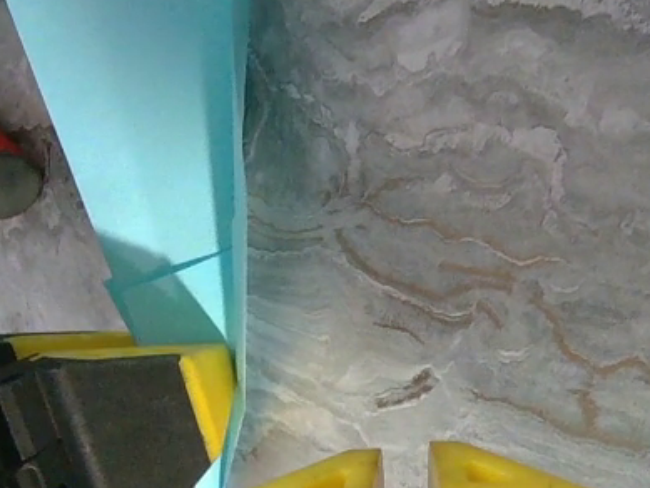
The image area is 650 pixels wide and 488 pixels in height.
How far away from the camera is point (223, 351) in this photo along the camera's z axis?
21.6 centimetres

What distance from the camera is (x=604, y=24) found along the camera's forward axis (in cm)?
12.8

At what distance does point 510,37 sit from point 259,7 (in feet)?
0.334

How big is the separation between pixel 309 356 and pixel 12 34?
31.7cm

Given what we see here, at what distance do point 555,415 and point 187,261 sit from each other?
0.403 ft

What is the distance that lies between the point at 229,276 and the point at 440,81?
0.093 meters

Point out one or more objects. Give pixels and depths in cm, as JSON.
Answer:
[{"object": "paper plane", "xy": [156, 112], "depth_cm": 20.6}]

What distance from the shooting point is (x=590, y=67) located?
131 mm

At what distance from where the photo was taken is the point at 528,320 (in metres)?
0.144

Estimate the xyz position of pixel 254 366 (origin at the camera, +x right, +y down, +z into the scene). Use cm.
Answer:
(-2.3, 4.2, 22.7)

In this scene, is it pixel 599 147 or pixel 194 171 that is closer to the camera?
pixel 599 147

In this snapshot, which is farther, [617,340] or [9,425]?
[9,425]

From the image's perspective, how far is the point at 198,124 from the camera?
206 millimetres

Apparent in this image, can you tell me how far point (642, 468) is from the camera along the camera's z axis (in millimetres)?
125

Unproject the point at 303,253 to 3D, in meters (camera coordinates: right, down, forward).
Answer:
(-0.006, 0.003, 0.205)

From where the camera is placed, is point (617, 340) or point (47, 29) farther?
point (47, 29)

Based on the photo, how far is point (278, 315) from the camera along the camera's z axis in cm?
21.6

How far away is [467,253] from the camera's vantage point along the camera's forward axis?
0.157 m
